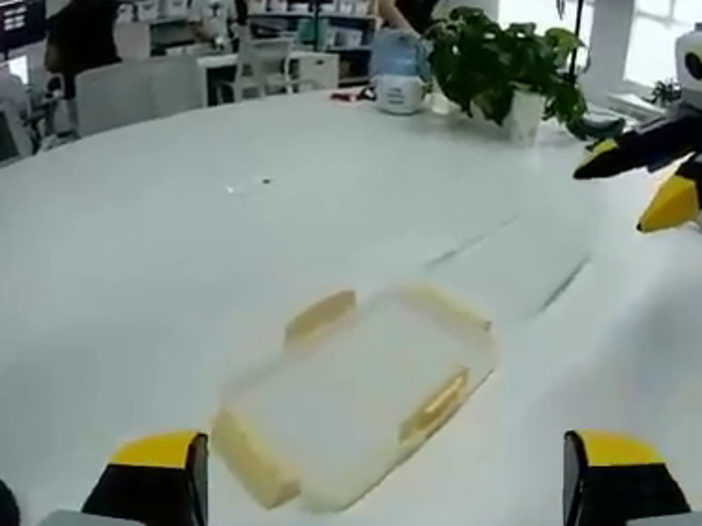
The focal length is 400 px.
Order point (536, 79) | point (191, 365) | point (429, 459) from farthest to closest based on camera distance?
point (536, 79) → point (191, 365) → point (429, 459)

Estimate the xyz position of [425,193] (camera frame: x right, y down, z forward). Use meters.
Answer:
(0.096, -0.090, 0.504)

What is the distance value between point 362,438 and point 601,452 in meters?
0.15

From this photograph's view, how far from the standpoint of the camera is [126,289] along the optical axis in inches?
12.68

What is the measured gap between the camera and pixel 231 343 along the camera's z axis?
276 mm

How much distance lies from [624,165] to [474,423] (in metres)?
0.24

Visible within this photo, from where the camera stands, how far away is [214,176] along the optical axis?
21.46 inches

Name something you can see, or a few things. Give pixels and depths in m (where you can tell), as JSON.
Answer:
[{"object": "clear food container", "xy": [354, 395]}, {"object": "white table", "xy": [96, 287], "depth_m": 0.322}, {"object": "potted plant", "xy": [504, 68], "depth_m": 0.678}]

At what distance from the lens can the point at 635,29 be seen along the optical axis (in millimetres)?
3687

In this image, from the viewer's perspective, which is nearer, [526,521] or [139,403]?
[526,521]

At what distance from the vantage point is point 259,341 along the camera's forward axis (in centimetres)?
27.8

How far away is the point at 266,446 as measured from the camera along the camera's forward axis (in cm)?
20.7

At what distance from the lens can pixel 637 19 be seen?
3605 millimetres

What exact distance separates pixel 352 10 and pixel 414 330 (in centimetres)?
564.7

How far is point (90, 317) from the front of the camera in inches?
11.32

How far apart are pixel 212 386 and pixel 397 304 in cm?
15.8

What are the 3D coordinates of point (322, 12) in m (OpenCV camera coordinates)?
(-0.473, -3.268, 4.454)

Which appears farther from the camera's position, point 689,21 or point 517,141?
point 689,21
